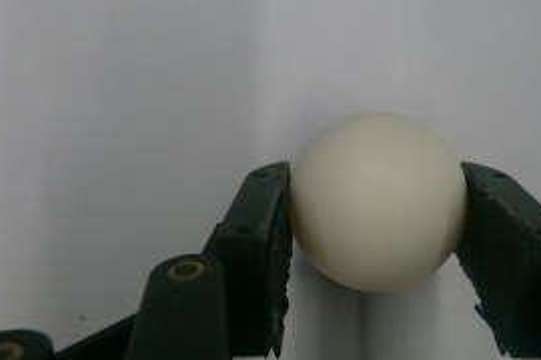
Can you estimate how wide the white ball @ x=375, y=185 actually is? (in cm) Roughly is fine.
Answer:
3 centimetres.
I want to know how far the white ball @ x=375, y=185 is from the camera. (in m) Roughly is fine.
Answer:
0.07 metres.
